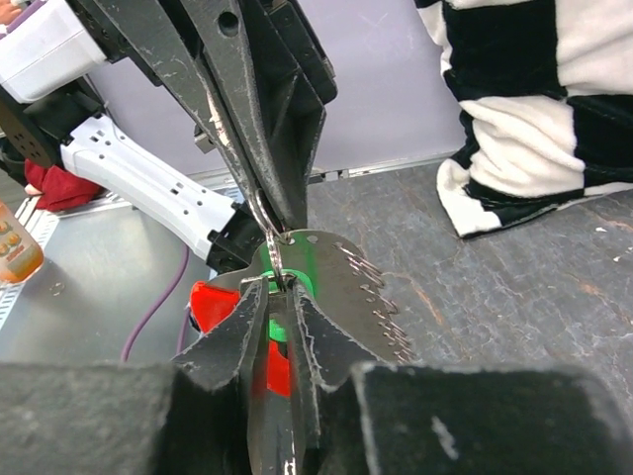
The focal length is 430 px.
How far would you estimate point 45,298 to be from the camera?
642 mm

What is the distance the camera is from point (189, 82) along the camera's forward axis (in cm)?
15.8

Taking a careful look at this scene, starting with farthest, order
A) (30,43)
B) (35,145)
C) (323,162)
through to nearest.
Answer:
(323,162), (35,145), (30,43)

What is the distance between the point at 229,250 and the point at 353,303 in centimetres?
29.5

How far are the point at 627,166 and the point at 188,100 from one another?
0.56 metres

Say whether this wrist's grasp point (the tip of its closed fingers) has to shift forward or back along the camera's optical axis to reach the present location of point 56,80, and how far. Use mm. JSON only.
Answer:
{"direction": "forward", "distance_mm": 210}

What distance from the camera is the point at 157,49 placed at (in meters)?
0.16

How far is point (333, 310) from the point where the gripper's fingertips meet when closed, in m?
0.03

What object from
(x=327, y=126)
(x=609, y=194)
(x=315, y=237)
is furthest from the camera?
(x=327, y=126)

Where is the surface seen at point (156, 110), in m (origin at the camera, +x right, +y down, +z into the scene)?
(-0.270, -0.214, 0.701)

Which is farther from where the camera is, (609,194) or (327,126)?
(327,126)

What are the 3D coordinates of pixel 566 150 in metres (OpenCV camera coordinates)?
(0.289, -0.101, 0.520)

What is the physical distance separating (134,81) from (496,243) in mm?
590

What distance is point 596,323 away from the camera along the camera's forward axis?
18.59 inches

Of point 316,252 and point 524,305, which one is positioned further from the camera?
point 524,305

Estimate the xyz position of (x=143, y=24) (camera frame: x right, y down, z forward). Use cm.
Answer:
(-6.5, -8.0, 15.5)

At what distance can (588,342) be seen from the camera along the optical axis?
1.509 ft

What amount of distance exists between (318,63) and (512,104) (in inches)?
16.28

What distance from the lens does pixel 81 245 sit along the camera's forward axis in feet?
2.35

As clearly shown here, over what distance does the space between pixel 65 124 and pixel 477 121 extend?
50.1 centimetres

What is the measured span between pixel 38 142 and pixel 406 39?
19.90 inches

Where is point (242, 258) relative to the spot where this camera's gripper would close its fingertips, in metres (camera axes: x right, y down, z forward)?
(-0.063, 0.005, 0.291)

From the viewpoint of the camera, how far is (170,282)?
62.0 centimetres

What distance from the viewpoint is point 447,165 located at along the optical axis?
640mm

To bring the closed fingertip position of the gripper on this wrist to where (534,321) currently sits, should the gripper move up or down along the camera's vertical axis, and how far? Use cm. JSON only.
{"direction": "down", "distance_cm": 7.4}

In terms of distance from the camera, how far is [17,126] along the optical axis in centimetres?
41.4

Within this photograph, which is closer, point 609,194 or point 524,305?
point 524,305
